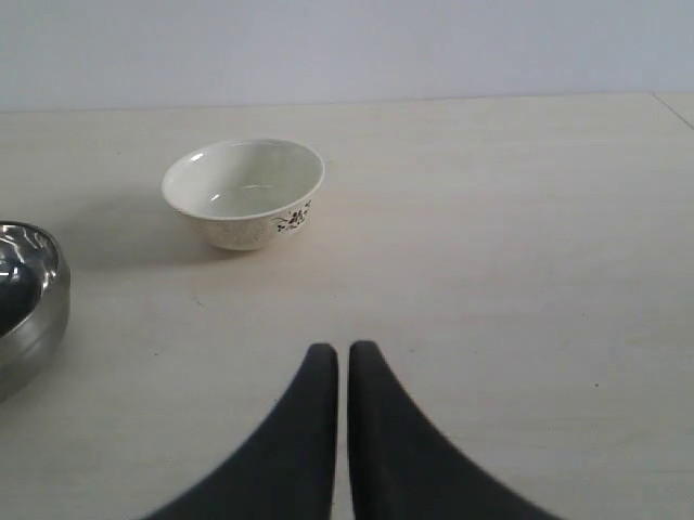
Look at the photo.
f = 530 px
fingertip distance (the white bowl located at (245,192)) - 0.371 m
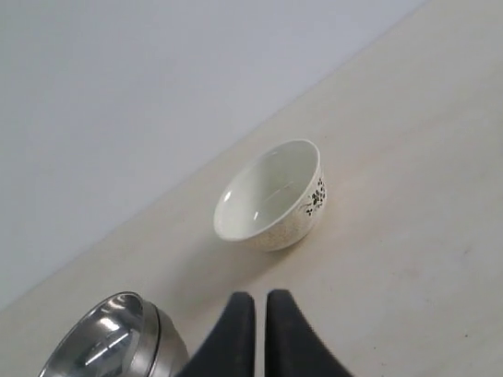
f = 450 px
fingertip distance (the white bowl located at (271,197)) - 0.371 m
